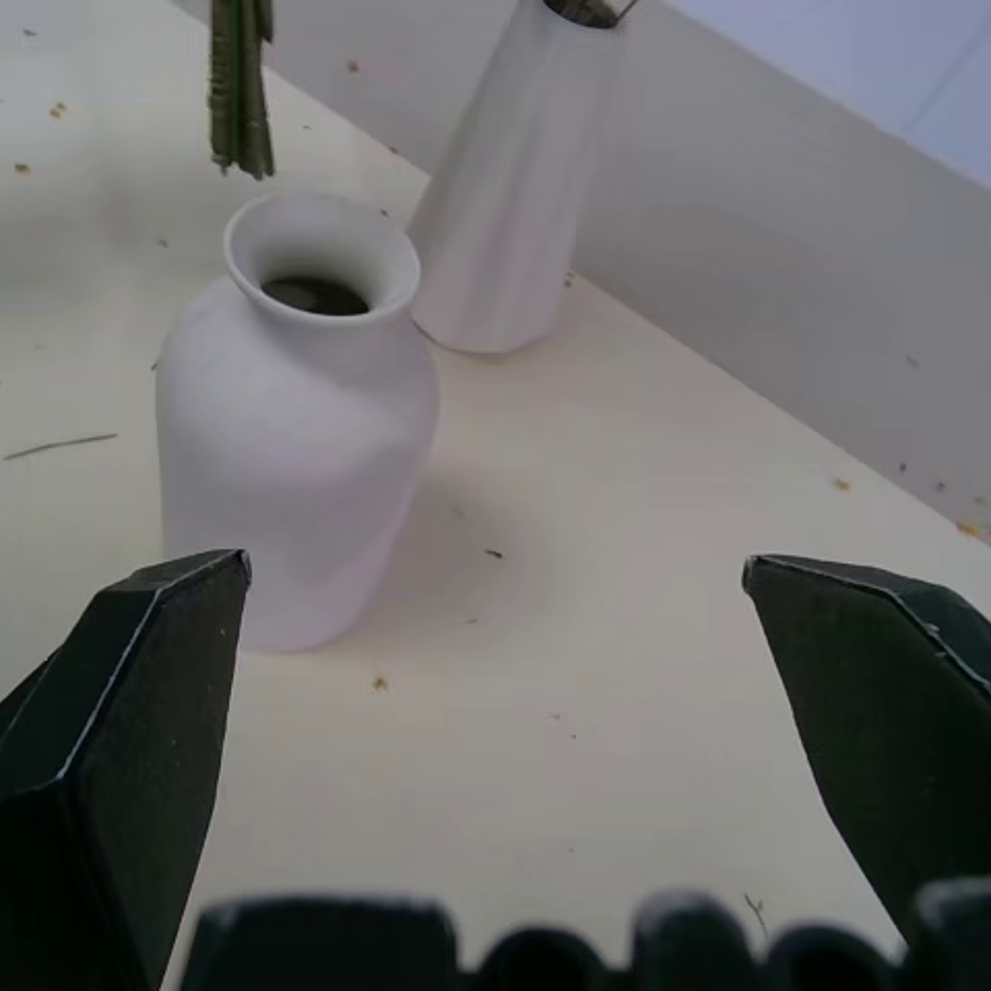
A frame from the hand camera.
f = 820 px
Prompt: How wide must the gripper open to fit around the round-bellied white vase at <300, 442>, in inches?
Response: The round-bellied white vase at <300, 442>: about 2.9 inches.

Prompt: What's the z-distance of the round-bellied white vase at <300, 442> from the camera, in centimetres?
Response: Its depth is about 20.8 centimetres.

